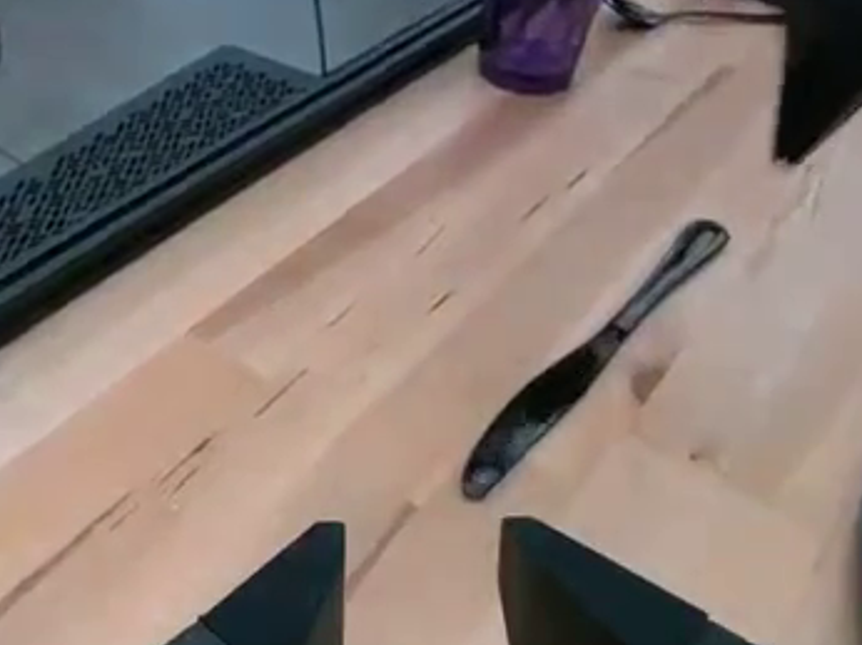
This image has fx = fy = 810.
In the left-right direction, the knife at (584, 377) is displaced from the claw by nine centimetres right.
Along the gripper's pointing direction, the knife at (584, 377) lies ahead of the fingertips by twenty-four centimetres.
